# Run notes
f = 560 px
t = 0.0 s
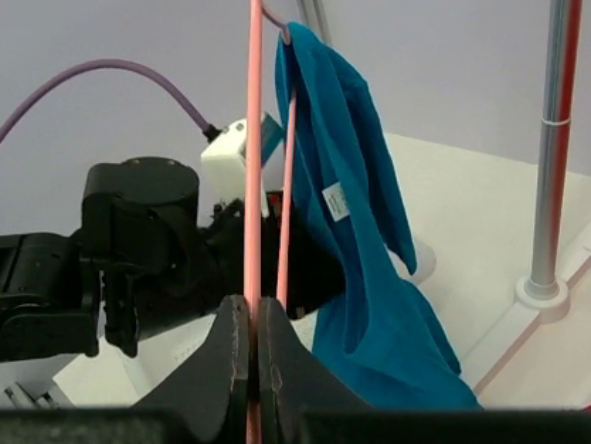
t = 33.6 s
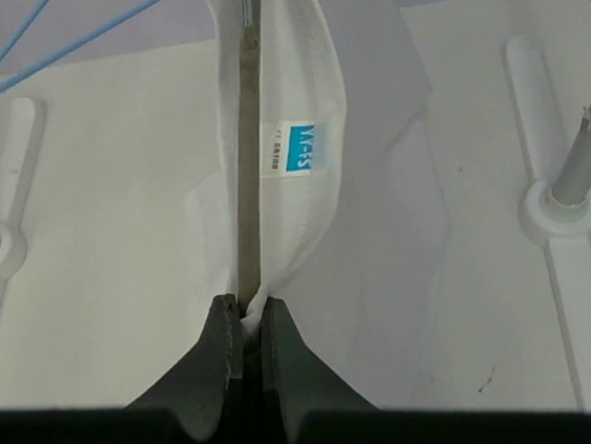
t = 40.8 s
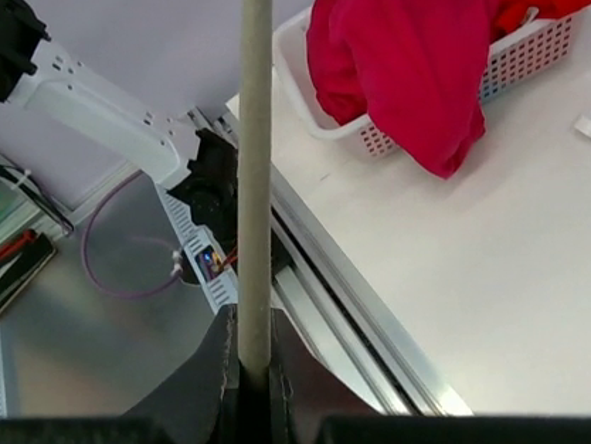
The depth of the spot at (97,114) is 55 centimetres.
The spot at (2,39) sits 48 centimetres from the camera.
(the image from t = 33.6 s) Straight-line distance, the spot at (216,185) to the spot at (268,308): 42 centimetres.
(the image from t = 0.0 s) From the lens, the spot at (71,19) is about 70 centimetres away.
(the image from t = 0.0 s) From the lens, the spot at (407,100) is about 96 centimetres away.
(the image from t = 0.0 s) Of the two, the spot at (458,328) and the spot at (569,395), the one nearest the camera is the spot at (569,395).
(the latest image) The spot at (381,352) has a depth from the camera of 57 centimetres.
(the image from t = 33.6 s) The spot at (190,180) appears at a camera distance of 56 centimetres.
